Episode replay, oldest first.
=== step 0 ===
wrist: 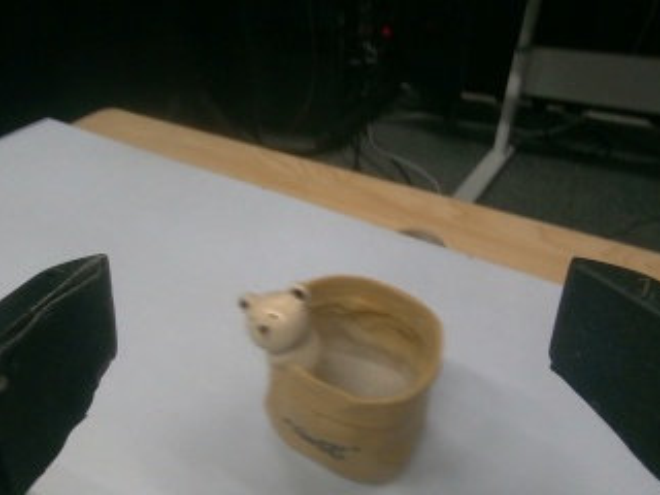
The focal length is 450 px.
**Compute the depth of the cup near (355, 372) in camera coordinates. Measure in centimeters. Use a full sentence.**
The estimated depth of the cup near (355, 372) from the camera is 26.7 centimetres.

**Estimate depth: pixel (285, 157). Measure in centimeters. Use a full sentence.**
The depth of pixel (285, 157) is 52.7 centimetres.

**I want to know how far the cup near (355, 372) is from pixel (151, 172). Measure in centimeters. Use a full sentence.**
Going straight from the cup near (355, 372) to pixel (151, 172) covers 33.3 centimetres.

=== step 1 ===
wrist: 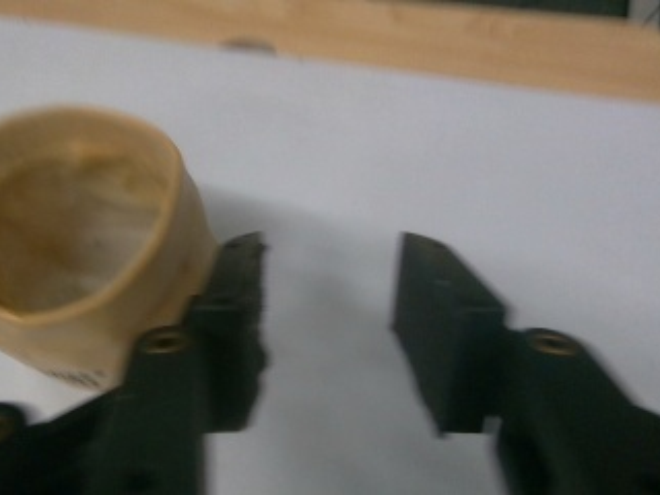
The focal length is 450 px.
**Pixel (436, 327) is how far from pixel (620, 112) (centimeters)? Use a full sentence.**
The direct distance between pixel (620, 112) and pixel (436, 327) works out to 19.9 centimetres.

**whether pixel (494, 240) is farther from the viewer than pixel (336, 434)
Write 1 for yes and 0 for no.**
1

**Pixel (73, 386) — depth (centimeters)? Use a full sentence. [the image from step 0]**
Relative to the camera, pixel (73, 386) sits at a depth of 6.9 centimetres.

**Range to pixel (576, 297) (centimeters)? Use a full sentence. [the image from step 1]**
Pixel (576, 297) sits 17.6 centimetres from the camera.

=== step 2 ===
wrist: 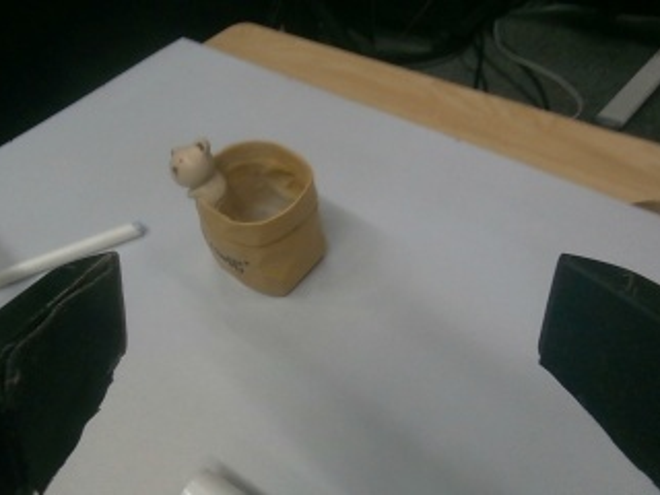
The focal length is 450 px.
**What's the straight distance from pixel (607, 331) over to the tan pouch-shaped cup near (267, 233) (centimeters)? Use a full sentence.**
The actual distance between pixel (607, 331) and the tan pouch-shaped cup near (267, 233) is close to 19.3 centimetres.

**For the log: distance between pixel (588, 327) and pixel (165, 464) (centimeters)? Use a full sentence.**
The distance separating pixel (588, 327) and pixel (165, 464) is roughly 23.5 centimetres.

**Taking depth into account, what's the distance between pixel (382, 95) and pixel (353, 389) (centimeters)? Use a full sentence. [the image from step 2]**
distance from pixel (382, 95) to pixel (353, 389) is roughly 32.1 centimetres

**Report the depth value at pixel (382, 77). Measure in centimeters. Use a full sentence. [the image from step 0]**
In camera coordinates, pixel (382, 77) has a depth of 195.0 centimetres.

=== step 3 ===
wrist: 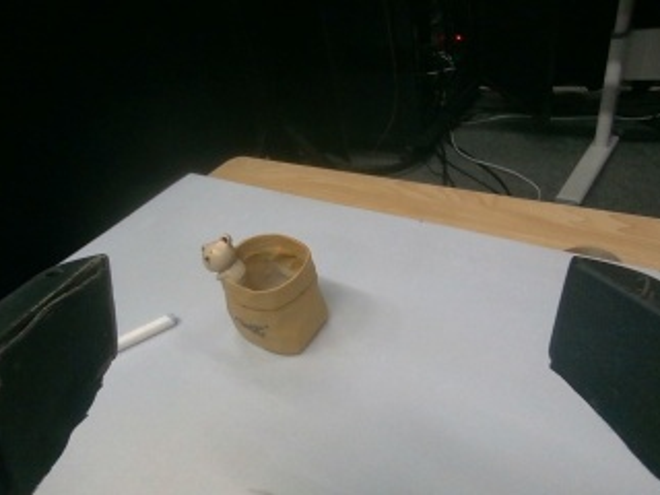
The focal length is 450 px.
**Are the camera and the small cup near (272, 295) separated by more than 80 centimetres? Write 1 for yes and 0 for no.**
0

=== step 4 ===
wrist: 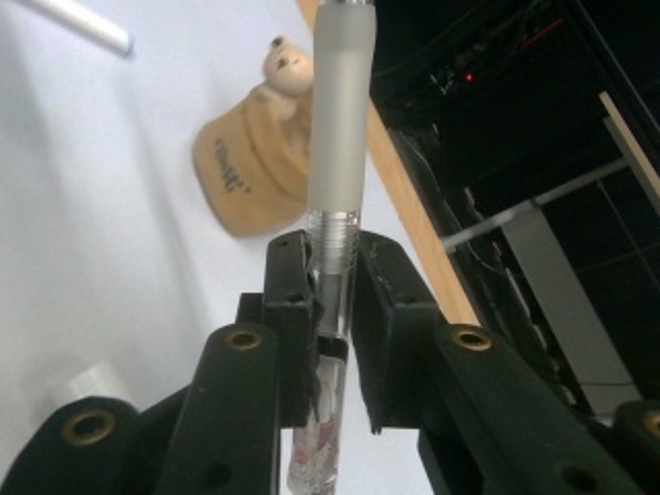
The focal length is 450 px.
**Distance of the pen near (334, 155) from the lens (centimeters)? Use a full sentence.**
The pen near (334, 155) appears at a camera distance of 8.2 centimetres.

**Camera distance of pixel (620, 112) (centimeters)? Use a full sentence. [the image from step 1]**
The range from the camera to pixel (620, 112) is 22.4 centimetres.

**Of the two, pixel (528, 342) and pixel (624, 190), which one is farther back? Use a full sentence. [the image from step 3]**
Of pixel (528, 342) and pixel (624, 190), the more remote from the camera is pixel (624, 190).

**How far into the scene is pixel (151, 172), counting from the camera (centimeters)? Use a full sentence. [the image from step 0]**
Pixel (151, 172) appears at a camera distance of 47.3 centimetres.

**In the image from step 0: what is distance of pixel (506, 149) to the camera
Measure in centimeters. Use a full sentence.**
Pixel (506, 149) is at a depth of 165.9 centimetres.

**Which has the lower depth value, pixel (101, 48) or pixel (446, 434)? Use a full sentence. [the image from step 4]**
Looking at pixel (101, 48) and pixel (446, 434), the camera sits closer to pixel (446, 434).

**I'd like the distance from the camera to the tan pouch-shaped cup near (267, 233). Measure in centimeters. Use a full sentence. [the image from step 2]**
The tan pouch-shaped cup near (267, 233) has a depth from the camera of 25.2 centimetres.

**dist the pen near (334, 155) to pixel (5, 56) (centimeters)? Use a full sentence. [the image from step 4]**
The Euclidean distance from the pen near (334, 155) to pixel (5, 56) measures 23.6 centimetres.

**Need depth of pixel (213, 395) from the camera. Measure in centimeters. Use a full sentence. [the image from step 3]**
Relative to the camera, pixel (213, 395) sits at a depth of 35.5 centimetres.

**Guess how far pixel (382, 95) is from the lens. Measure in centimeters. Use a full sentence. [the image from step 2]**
As far as I can tell, pixel (382, 95) is 47.2 centimetres from the camera.

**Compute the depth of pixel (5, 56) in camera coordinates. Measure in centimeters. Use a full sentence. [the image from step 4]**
The z-distance from the camera to pixel (5, 56) is 21.9 centimetres.

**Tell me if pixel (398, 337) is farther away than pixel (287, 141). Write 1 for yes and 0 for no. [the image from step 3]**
0

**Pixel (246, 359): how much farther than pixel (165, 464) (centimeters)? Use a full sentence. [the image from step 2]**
Behind pixel (165, 464), at a greater camera distance, sits pixel (246, 359), by 3.6 centimetres.

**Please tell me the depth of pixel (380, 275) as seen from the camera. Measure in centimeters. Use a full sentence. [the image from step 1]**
The camera is separated from pixel (380, 275) by 18.2 centimetres.

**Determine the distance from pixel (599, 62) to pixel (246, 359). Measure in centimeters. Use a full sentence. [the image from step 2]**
The direct distance between pixel (599, 62) and pixel (246, 359) works out to 163.5 centimetres.

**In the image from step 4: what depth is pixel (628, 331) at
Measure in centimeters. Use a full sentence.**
From the lens, pixel (628, 331) is about 158.3 centimetres away.

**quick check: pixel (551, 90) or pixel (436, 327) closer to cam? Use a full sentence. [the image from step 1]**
Between pixel (436, 327) and pixel (551, 90), the nearer to the camera turns out to be pixel (436, 327).

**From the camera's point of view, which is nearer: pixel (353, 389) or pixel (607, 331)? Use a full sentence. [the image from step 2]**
Looking at pixel (353, 389) and pixel (607, 331), what sits nearer the lens is pixel (607, 331).

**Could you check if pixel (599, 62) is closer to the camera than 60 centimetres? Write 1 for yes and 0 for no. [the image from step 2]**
0

